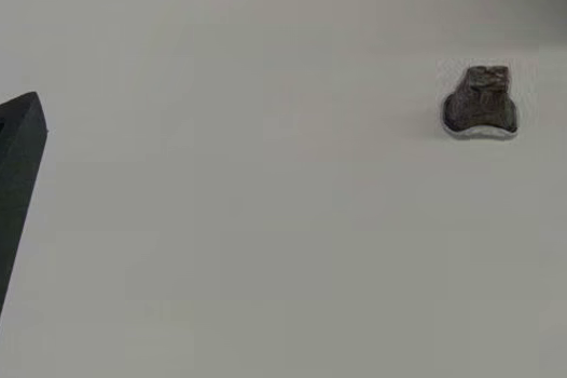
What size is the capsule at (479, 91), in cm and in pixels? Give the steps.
Physical size: about 3.2 cm
Opposite edges: (479, 65), (479, 136)
Size in the image = 136 - 65 = 71 px
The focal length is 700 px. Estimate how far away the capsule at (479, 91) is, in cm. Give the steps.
Depth = focal length * physical size / size in the image = 700 * 3.2 / 71 = 31.5 cm
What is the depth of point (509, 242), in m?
0.267
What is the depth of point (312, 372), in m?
0.233
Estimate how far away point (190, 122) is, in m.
0.329
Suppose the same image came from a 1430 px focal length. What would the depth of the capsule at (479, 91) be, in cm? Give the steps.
Depth = focal length * physical size / size in the image = 1430 * 3.2 / 71 = 64.5 cm
